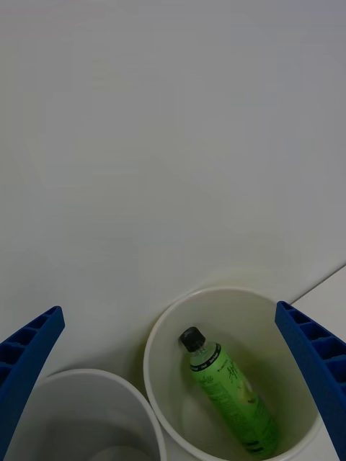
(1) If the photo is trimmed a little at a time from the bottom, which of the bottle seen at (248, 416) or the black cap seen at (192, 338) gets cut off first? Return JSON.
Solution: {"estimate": "the bottle"}
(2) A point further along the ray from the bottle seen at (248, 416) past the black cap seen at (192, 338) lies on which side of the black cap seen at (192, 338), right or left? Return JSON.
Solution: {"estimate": "left"}
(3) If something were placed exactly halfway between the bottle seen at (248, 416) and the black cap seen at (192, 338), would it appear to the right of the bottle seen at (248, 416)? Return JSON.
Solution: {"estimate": "no"}
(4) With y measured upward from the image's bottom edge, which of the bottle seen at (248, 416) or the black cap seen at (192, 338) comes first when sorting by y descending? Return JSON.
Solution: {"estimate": "the black cap"}
